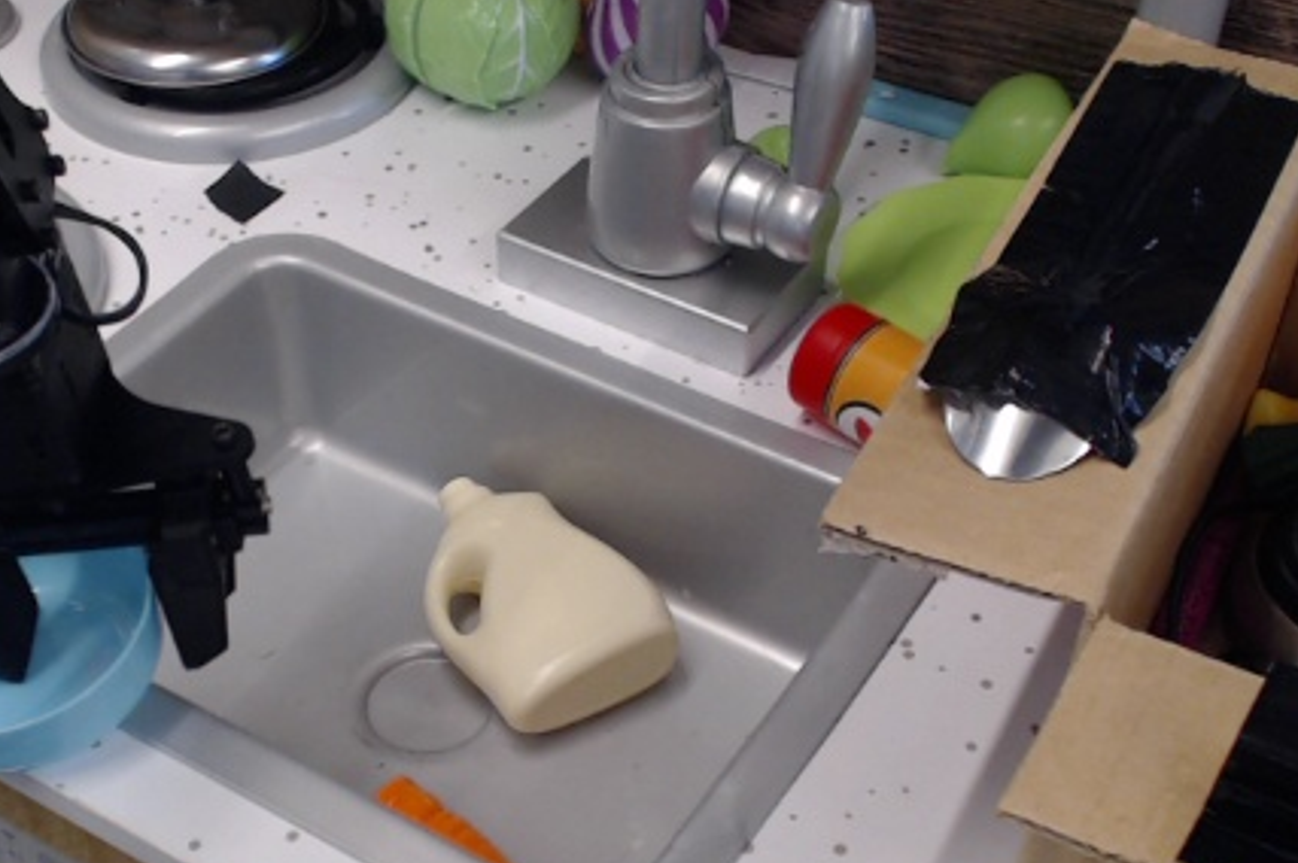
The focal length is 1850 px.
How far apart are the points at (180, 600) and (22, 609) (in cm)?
6.3
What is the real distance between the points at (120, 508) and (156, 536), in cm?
1.4
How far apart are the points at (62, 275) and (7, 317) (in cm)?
3.7
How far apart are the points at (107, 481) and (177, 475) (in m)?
0.016
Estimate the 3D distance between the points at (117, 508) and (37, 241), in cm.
7.9
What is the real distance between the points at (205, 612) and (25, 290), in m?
0.091
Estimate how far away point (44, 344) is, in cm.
38.8
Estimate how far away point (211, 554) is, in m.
0.434
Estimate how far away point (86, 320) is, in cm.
43.0
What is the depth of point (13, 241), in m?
0.380
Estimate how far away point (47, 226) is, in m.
0.387
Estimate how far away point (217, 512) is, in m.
0.433
